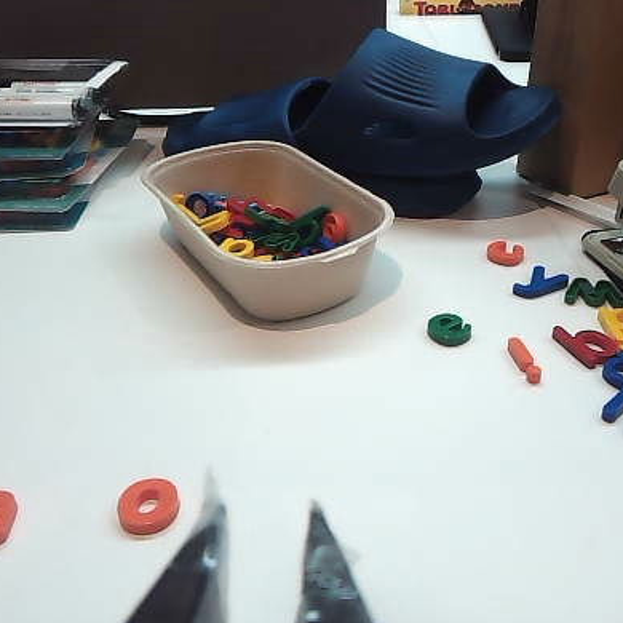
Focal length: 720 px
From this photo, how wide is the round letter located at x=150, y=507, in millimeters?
26
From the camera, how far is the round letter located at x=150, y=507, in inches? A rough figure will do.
12
